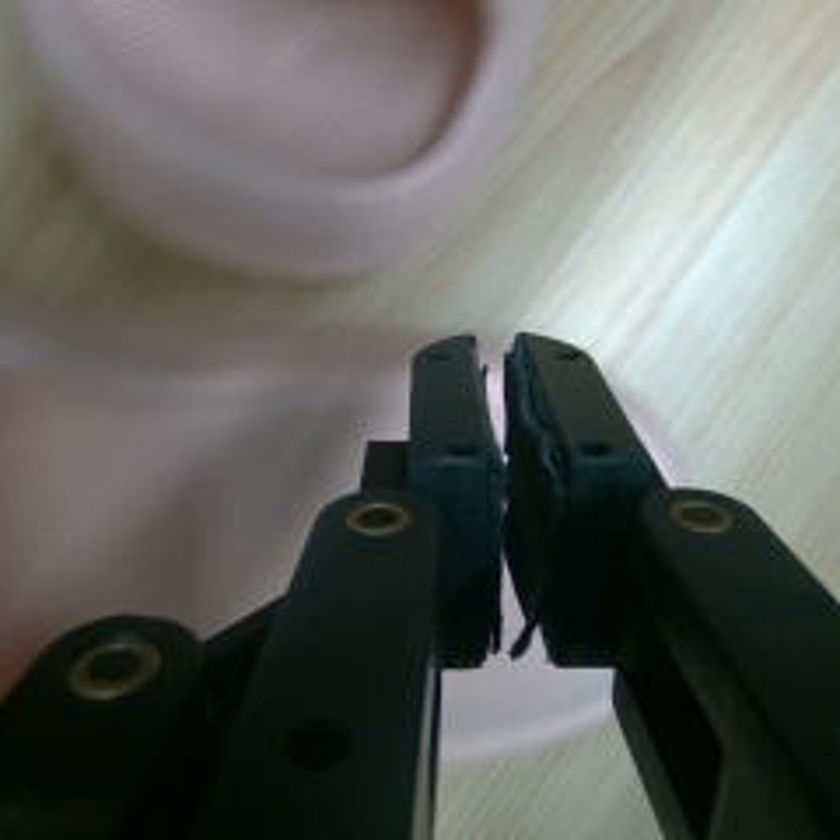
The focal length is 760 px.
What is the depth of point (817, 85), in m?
0.186
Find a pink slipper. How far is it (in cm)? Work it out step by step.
Position in the image: (288, 127)
Edge pixels: (71, 140), (502, 140)
Span in the image = 502 − 71 = 431 px
Real span ≈ 9.5 cm
Distance = focal length × real span / span in the image = 760 × 9.5 / 431 = 16.8 cm
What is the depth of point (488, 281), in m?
0.178
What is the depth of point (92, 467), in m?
0.154
